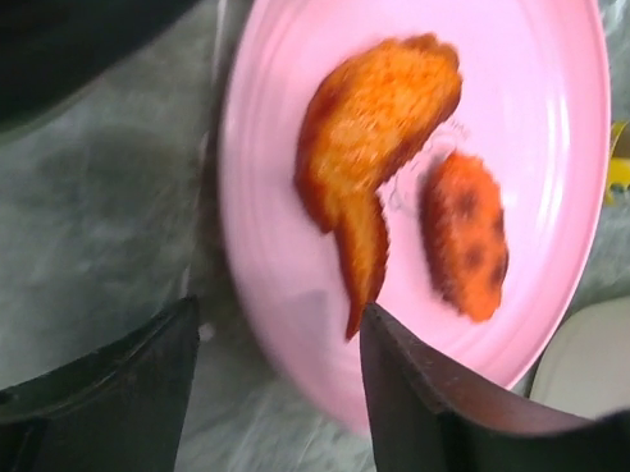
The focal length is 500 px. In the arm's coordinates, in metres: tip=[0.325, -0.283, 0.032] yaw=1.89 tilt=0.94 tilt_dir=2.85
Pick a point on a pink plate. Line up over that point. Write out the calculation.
Pink plate: pixel (512, 1)
Going straight down, the gripper lands at: (266, 307)
Gap right in the picture: about 0.115 m
Gap up in the picture: about 0.109 m
Picture right, in the arm's axes = (cos(yaw), sin(yaw)) = (cos(1.89), sin(1.89)) = (-0.314, 0.949)
Picture up, in the arm's axes = (-sin(yaw), cos(yaw)) = (-0.949, -0.314)
Move = gap right * picture right + gap up * picture up = 0.115 * (-0.314, 0.949) + 0.109 * (-0.949, -0.314) = (-0.140, 0.075) m
Target = tip + move = (0.325, -0.283) + (-0.140, 0.075) = (0.185, -0.208) m
Distance to move = sqrt((-0.140)^2 + 0.075^2) = 0.159 m
Lined up before moving (within 0.02 m)? 0.159 >= 0.02, so no
